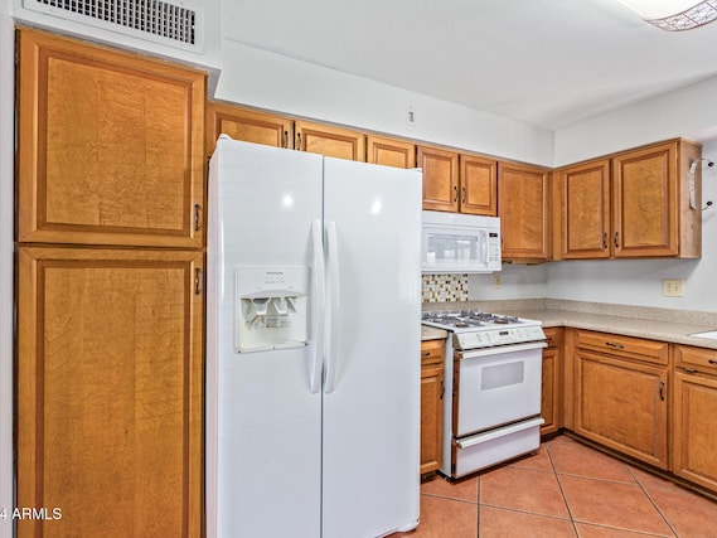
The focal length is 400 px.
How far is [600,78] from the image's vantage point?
2.36 meters

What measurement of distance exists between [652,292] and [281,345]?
278 centimetres

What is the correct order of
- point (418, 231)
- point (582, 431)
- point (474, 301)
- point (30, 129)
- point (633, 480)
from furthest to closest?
1. point (474, 301)
2. point (582, 431)
3. point (633, 480)
4. point (418, 231)
5. point (30, 129)

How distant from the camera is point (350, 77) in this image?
7.95 ft

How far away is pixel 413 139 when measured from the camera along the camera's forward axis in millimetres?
2633

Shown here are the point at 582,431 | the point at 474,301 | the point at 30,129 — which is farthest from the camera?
the point at 474,301

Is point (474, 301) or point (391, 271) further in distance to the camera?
point (474, 301)

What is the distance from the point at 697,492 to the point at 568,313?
4.77 feet

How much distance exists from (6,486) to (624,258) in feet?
11.3

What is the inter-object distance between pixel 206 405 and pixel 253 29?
69.5 inches

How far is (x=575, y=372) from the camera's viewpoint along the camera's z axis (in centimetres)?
276

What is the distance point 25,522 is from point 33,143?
1281mm

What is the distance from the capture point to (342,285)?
5.44ft

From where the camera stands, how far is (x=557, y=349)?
281 cm

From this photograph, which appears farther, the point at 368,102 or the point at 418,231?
the point at 368,102

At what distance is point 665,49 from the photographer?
2.01 m

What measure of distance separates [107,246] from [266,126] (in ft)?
3.41

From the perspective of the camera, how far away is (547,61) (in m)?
2.18

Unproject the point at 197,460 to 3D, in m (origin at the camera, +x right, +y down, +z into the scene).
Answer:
(-0.65, 0.77, 1.64)

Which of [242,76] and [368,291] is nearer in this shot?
[368,291]

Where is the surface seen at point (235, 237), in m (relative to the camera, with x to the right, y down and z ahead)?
(-0.45, -0.11, 1.47)

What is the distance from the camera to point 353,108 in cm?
243

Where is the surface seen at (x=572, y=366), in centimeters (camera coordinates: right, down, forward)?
(153, 69, 277)
